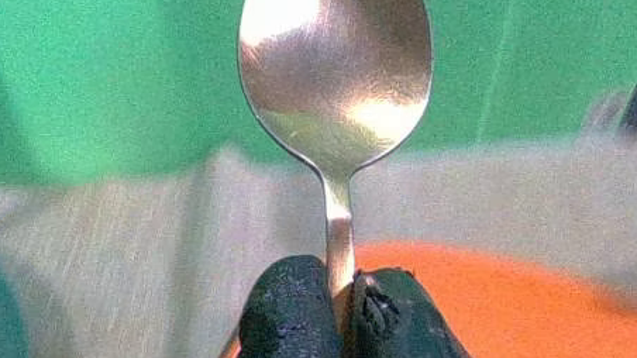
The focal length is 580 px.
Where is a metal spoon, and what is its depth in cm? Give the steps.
Pixel: (333, 55)
Endpoints: (263, 127), (432, 52)
Apparent size = √((432 - 263)² + (127 - 52)²) = 185 px
True size ≈ 4.0 cm
Distance from the camera = focal length · true size / apparent size = 580 · 4.0 / 185 = 12.5 cm
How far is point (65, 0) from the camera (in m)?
0.241
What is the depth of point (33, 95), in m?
0.263
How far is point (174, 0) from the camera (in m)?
0.247
